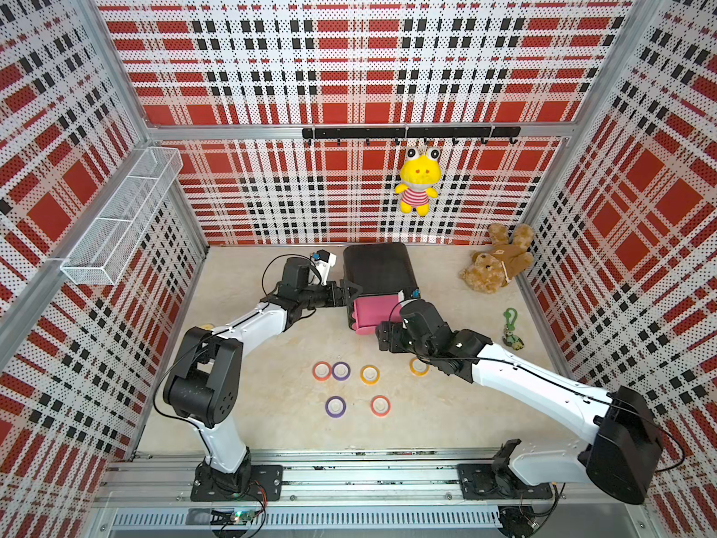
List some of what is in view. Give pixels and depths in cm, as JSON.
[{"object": "purple tape roll", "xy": [335, 405], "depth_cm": 86.6}, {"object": "yellow frog plush toy", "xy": [420, 175], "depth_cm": 93.7}, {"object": "green keychain toy", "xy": [511, 313], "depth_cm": 104.7}, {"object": "brown teddy bear", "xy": [487, 272], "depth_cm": 104.2}]
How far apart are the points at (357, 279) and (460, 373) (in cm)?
42.1
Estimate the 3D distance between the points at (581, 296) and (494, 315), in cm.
23.7
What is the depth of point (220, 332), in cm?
52.3
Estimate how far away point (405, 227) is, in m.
1.251
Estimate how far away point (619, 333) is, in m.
0.805
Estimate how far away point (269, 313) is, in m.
0.642
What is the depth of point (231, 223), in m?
1.219
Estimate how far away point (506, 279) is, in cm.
106.3
